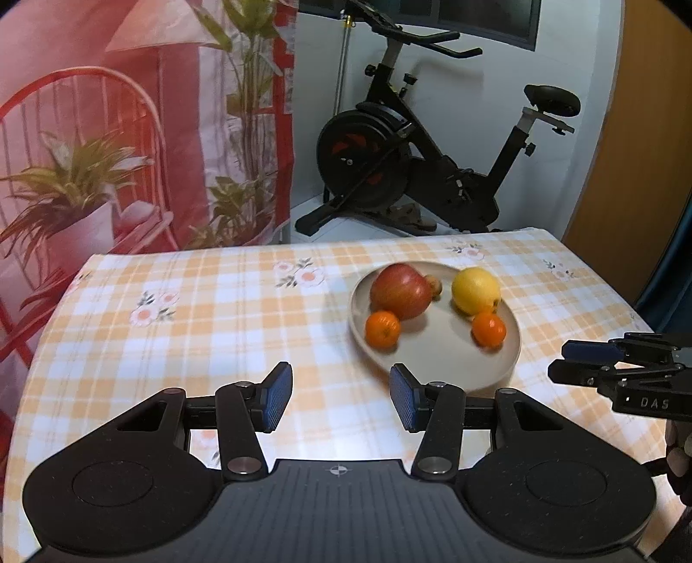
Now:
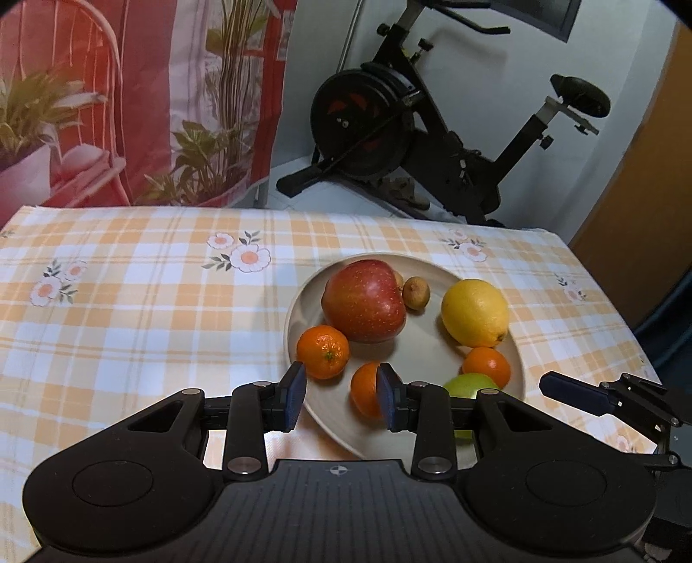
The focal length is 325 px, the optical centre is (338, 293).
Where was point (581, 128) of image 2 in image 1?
[558, 130]
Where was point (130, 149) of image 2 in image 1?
[175, 204]
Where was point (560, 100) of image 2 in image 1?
[535, 108]
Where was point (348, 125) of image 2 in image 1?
[352, 163]
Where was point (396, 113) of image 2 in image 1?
[394, 146]
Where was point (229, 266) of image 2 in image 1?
[295, 284]
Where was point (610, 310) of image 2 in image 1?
[597, 281]
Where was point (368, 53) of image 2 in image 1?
[359, 94]
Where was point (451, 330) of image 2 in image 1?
[461, 305]
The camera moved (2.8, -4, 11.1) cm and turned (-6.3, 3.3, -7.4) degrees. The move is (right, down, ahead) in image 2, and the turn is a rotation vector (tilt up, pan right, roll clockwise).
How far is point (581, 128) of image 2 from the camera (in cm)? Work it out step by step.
In image 1: (558, 130)
Lens distortion: too large to triangulate
Estimated depth ≈ 70.9 cm
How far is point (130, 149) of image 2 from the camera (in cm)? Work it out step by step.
In image 1: (175, 204)
Lens distortion: too large to triangulate
Estimated depth ≈ 46.4 cm
